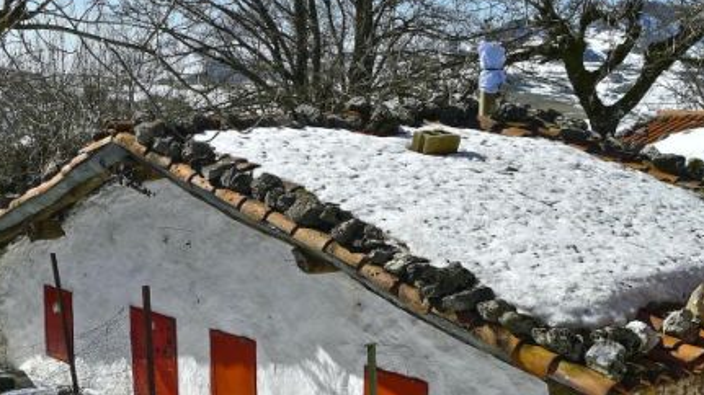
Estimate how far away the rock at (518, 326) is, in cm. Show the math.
Edges: (501, 316), (533, 330)
Actual span: about 20.0 cm
Span in the image = sqrt((533 - 501)^2 + (330 - 316)^2) = 35 px
Focal length: about 920 px
Distance = focal length * actual span / span in the image = 920 * 20.0 / 35 = 525.7 cm
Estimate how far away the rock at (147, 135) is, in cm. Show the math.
Edges: (134, 133), (165, 133)
Actual span: about 25.8 cm
Span in the image = 165 - 134 = 31 px
Distance = focal length * actual span / span in the image = 920 * 25.8 / 31 = 765.7 cm
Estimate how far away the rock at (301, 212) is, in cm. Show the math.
Edges: (290, 205), (319, 226)
Actual span: about 24.8 cm
Span in the image = sqrt((319 - 290)^2 + (226 - 205)^2) = 36 px
Distance = focal length * actual span / span in the image = 920 * 24.8 / 36 = 633.8 cm
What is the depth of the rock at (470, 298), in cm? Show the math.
Edges: (441, 308), (492, 290)
Actual span: about 32.4 cm
Span in the image = sqrt((492 - 441)^2 + (308 - 290)^2) = 54 px
Distance = focal length * actual span / span in the image = 920 * 32.4 / 54 = 552.0 cm
